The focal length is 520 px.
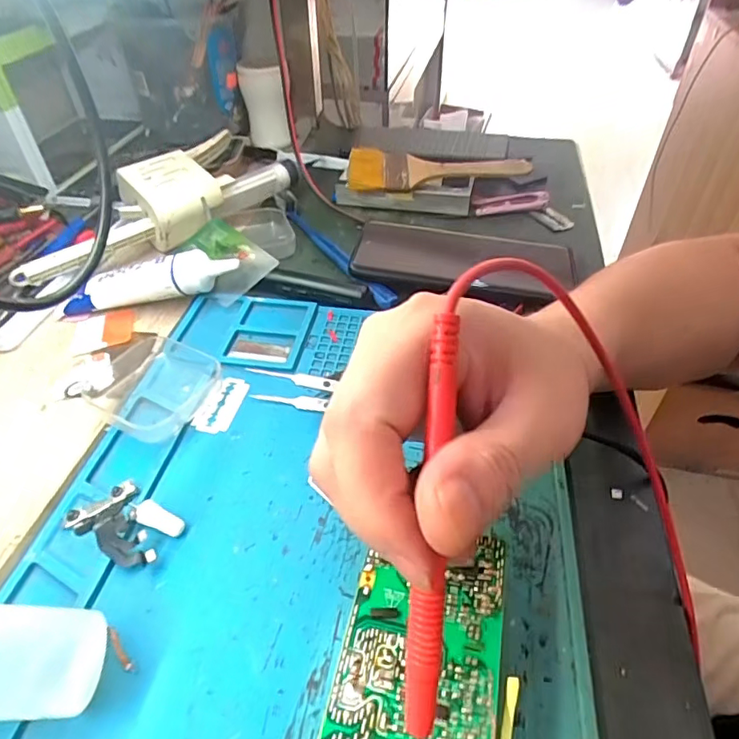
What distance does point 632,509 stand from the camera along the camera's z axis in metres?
0.256

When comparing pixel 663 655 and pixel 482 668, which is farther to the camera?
pixel 663 655

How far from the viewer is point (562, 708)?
196 mm

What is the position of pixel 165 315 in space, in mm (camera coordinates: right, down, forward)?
(-147, -39, 377)

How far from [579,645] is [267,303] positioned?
27.7 cm

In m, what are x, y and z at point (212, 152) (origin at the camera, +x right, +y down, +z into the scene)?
(-0.143, -0.198, 0.477)

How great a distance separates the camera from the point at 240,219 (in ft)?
1.486

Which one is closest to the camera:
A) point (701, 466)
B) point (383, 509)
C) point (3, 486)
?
point (383, 509)

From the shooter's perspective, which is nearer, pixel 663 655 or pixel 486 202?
pixel 663 655

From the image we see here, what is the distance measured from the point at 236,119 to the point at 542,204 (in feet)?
1.151

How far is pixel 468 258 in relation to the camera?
43.5 cm

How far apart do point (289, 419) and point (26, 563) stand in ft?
0.458

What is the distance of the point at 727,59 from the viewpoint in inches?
31.89

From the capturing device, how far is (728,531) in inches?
42.07

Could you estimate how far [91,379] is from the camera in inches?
12.92

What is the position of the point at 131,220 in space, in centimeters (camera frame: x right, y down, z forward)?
(-19.5, -12.2, 42.6)

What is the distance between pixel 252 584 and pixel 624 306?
9.16 inches

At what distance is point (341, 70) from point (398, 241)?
0.828 feet

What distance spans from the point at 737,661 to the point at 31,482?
1.723 ft

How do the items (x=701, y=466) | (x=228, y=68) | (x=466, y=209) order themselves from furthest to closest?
(x=701, y=466)
(x=228, y=68)
(x=466, y=209)

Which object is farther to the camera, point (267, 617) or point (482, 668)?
point (267, 617)

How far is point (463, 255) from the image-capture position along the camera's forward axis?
434 millimetres

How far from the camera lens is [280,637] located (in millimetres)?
216
